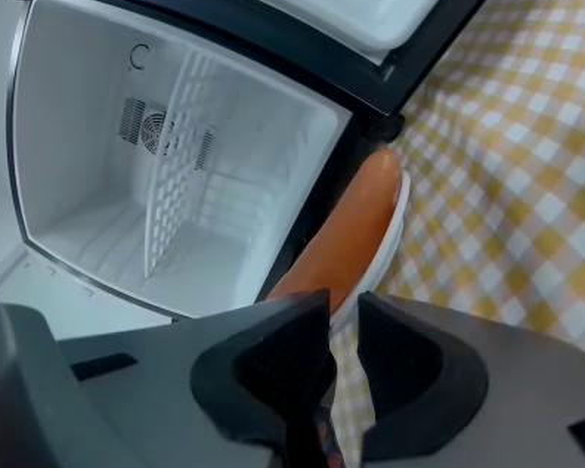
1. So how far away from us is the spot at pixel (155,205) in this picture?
12.1 inches.
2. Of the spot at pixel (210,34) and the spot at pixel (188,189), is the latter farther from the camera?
Yes.
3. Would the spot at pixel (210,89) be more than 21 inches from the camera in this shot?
No.
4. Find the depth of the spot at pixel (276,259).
11.6 inches.
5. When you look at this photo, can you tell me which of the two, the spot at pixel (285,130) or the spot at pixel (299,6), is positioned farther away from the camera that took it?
The spot at pixel (285,130).
